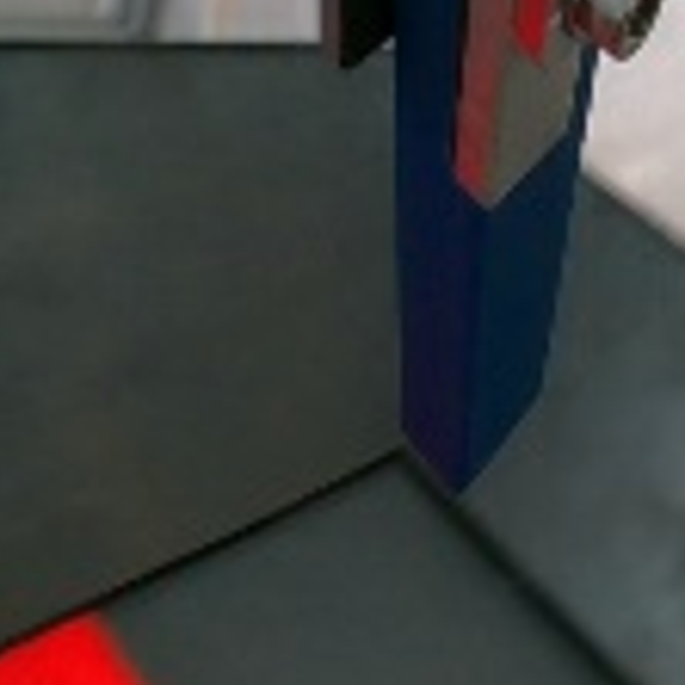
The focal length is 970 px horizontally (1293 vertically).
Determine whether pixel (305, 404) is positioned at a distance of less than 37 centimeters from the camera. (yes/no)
no

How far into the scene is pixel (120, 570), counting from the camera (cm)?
48.9

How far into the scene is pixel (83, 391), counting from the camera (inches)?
19.1

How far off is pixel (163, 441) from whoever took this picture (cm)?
51.5

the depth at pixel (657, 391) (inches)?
24.2

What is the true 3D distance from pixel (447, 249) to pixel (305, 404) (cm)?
41.7

